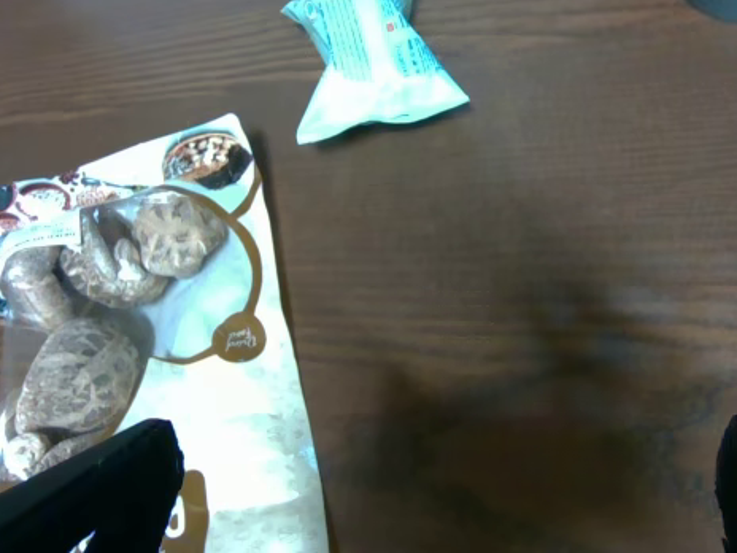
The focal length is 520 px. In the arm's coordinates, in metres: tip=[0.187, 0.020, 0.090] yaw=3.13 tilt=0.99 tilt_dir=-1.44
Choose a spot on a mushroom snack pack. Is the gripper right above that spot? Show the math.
Mushroom snack pack: pixel (110, 256)
Going straight down, the gripper lands at: (479, 504)
Error right in the image ≈ -0.154 m
Error up in the image ≈ 0.097 m
Image right, in the arm's axes = (cos(yaw), sin(yaw)) = (cos(3.13), sin(3.13)) = (-1.000, 0.012)
Image up, in the arm's axes = (-sin(yaw), cos(yaw)) = (-0.012, -1.000)
Move = error right × image right + error up × image up = -0.154 × (-1.000, 0.012) + 0.097 × (-0.012, -1.000) = (0.153, -0.099) m
Target = tip + move = (0.187, 0.020) + (0.153, -0.099) = (0.340, -0.079) m
Distance to move = √(0.153² + (-0.099)²) = 0.182 m
Lined up (within 0.02 m)? 0.182 ≥ 0.02, so no
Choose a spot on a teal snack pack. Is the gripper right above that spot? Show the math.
Teal snack pack: pixel (385, 83)
Going straight down, the gripper lands at: (479, 504)
Error right in the image ≈ -0.035 m
Error up in the image ≈ 0.188 m
Image right, in the arm's axes = (cos(yaw), sin(yaw)) = (cos(3.13), sin(3.13)) = (-1.000, 0.012)
Image up, in the arm's axes = (-sin(yaw), cos(yaw)) = (-0.012, -1.000)
Move = error right × image right + error up × image up = -0.035 × (-1.000, 0.012) + 0.188 × (-0.012, -1.000) = (0.033, -0.188) m
Target = tip + move = (0.187, 0.020) + (0.033, -0.188) = (0.220, -0.168) m
Distance to move = √(0.033² + (-0.188)²) = 0.191 m
Lined up (within 0.02 m)? 0.191 ≥ 0.02, so no
